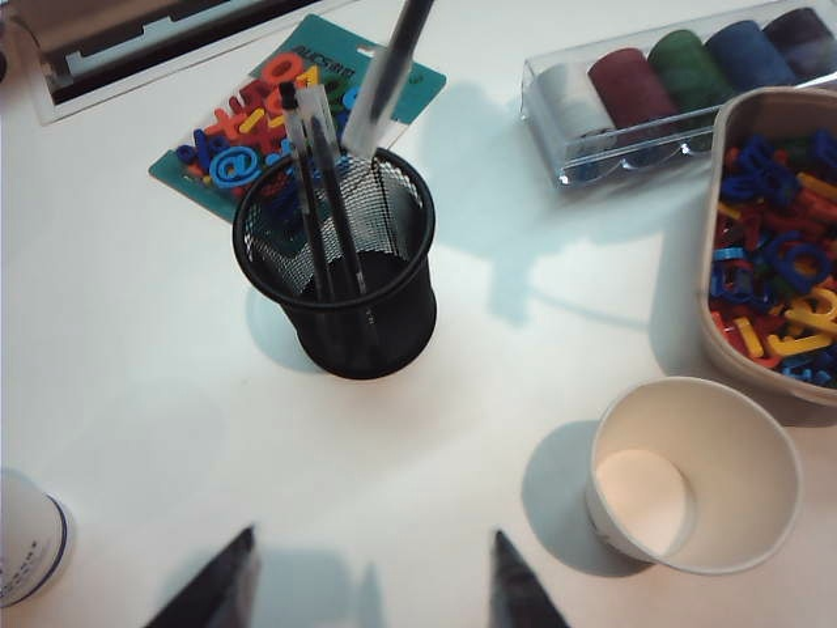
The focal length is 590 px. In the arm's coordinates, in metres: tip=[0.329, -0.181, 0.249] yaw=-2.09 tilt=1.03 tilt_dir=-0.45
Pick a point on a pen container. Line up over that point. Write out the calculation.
Pen container: pixel (364, 334)
Going straight down, the gripper lands at: (459, 625)
Gap right in the picture ≈ -0.044 m
Gap up in the picture ≈ 0.130 m
Picture right, in the arm's axes = (cos(yaw), sin(yaw)) = (cos(-2.09), sin(-2.09)) = (-0.496, -0.868)
Picture up, in the arm's axes = (-sin(yaw), cos(yaw)) = (0.868, -0.496)
Move = gap right × picture right + gap up × picture up = -0.044 × (-0.496, -0.868) + 0.130 × (0.868, -0.496) = (0.135, -0.026) m
Goal = tip + move = (0.329, -0.181) + (0.135, -0.026) = (0.464, -0.207) m
Distance to move = √(0.135² + (-0.026)²) = 0.137 m
Lined up before the move (within 0.02 m)? 0.137 ≥ 0.02, so no
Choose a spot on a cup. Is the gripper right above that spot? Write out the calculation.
Cup: pixel (696, 476)
Going straight down, the gripper lands at: (459, 625)
Gap right in the picture ≈ 0.116 m
Gap up in the picture ≈ 0.064 m
Picture right, in the arm's axes = (cos(yaw), sin(yaw)) = (cos(-2.09), sin(-2.09)) = (-0.496, -0.868)
Picture up, in the arm's axes = (-sin(yaw), cos(yaw)) = (0.868, -0.496)
Move = gap right × picture right + gap up × picture up = 0.116 × (-0.496, -0.868) + 0.064 × (0.868, -0.496) = (-0.002, -0.132) m
Goal = tip + move = (0.329, -0.181) + (-0.002, -0.132) = (0.327, -0.313) m
Distance to move = √((-0.002)² + (-0.132)²) = 0.132 m
Lined up (within 0.02 m)? 0.132 ≥ 0.02, so no
